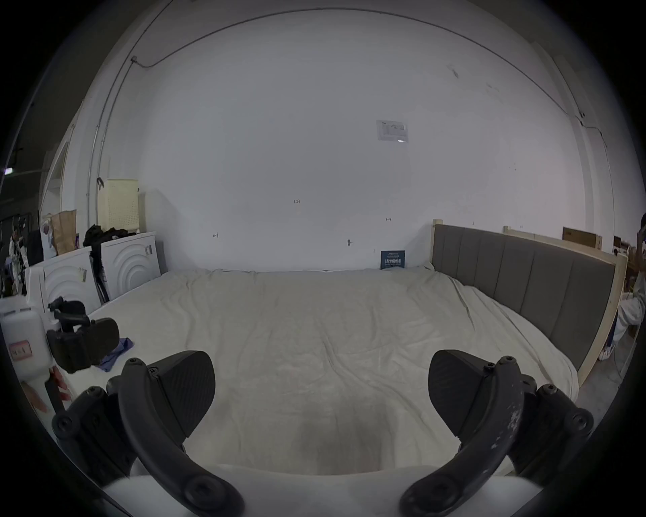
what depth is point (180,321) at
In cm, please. 57.0 cm
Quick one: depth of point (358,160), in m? 1.153 m
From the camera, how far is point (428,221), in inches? 47.9 in
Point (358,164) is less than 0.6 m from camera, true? no
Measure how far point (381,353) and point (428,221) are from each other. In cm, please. 109.9 cm
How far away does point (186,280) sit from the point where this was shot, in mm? 1006 mm
